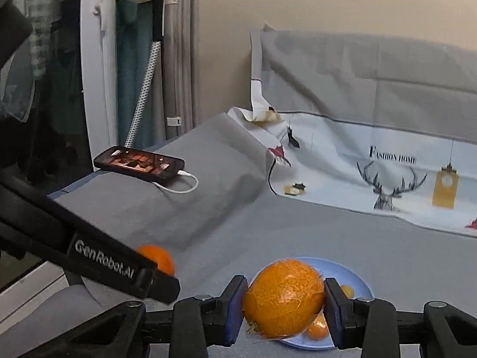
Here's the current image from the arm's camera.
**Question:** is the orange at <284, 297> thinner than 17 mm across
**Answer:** nope

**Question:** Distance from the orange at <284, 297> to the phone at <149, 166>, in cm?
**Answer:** about 46.4 cm

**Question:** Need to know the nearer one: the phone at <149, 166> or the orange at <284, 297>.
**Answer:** the orange

